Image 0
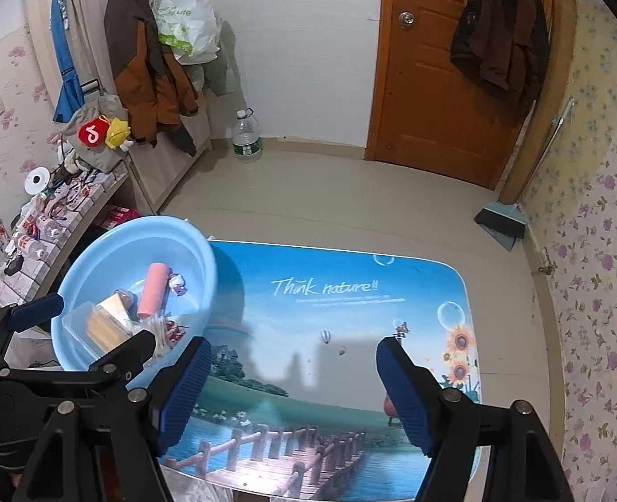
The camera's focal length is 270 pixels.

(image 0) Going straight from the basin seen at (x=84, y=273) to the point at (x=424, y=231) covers 1296 millimeters.
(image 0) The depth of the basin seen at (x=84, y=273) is 308 millimeters.
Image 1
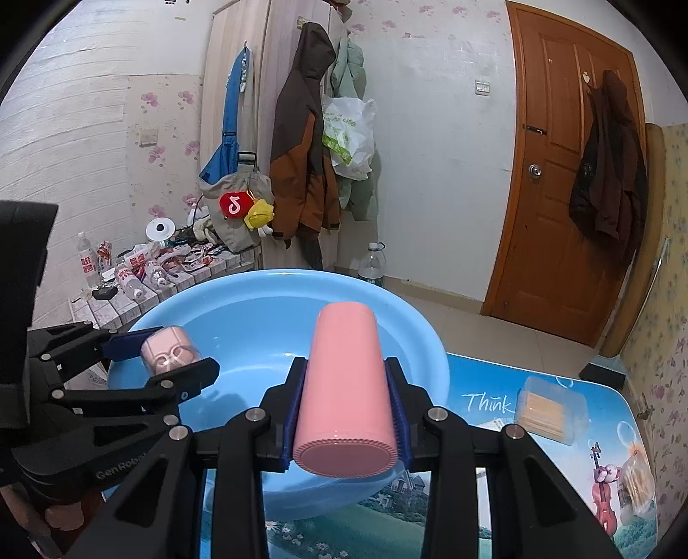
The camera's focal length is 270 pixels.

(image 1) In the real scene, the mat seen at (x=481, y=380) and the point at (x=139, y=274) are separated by 1016 millimeters, point to point.
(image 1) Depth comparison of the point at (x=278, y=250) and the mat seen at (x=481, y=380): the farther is the point at (x=278, y=250).
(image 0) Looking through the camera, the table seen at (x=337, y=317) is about 362 millimeters away.
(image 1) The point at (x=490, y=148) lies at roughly 1054 millimeters from the camera.
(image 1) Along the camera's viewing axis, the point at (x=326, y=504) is 81 millimeters out.
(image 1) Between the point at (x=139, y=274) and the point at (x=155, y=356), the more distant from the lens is the point at (x=139, y=274).
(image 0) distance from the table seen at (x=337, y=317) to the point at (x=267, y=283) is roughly 114 millimeters
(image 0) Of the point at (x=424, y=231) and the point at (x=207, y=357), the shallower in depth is the point at (x=207, y=357).
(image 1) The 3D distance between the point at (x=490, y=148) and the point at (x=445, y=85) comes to 417 millimeters.
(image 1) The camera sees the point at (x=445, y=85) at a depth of 989 millimeters.
